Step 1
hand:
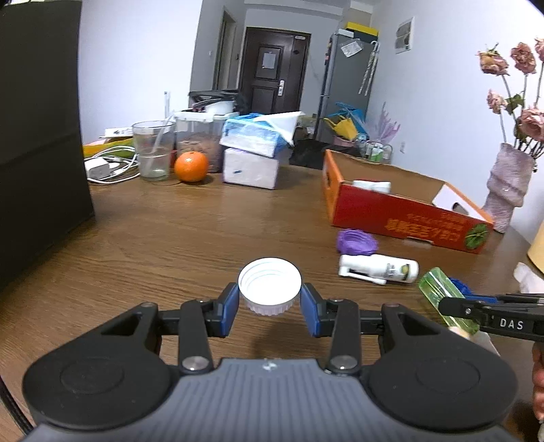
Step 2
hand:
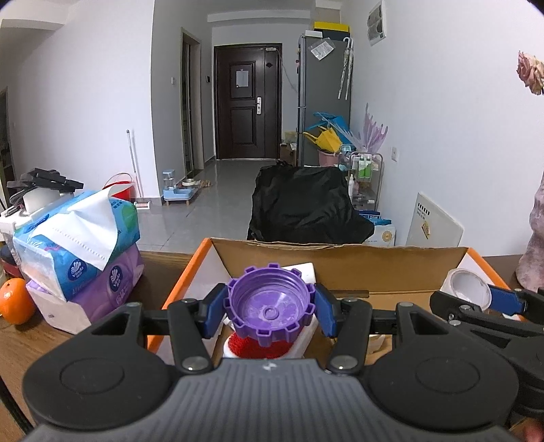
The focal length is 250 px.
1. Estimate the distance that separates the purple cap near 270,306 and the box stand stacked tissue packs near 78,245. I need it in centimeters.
roughly 18.5cm
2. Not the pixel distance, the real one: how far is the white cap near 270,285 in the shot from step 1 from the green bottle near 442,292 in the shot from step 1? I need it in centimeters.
Approximately 19.6cm.
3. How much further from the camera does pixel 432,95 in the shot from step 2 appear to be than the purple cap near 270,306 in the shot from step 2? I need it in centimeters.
My estimate is 79.2cm.
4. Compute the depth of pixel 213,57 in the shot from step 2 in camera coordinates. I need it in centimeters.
Roughly 359.8cm.
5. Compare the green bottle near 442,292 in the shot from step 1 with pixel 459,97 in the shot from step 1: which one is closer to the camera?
The green bottle near 442,292 in the shot from step 1, by the look of it.
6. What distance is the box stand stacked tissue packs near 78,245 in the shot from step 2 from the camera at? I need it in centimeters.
The box stand stacked tissue packs near 78,245 in the shot from step 2 sits about 18.7cm away.
